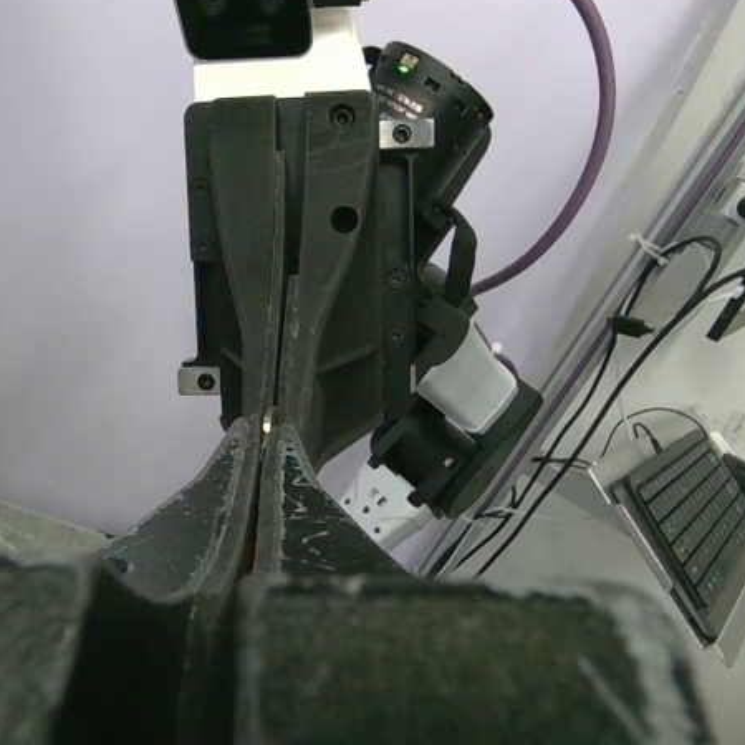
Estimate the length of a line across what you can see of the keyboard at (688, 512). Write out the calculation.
True span: about 14.1 cm
Endpoints: (652, 459), (739, 589)
Span in pixels = sqrt((739 - 652)^2 + (589 - 459)^2) = 156 px
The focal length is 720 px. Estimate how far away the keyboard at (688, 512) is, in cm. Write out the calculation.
Depth = focal length * true span / span in pixels = 720 * 14.1 / 156 = 65.1 cm
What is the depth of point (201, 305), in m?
0.24
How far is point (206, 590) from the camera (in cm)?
6.7
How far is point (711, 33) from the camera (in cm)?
69.7
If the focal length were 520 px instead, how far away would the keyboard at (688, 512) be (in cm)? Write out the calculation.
Depth = focal length * true span / span in pixels = 520 * 14.1 / 156 = 47.0 cm
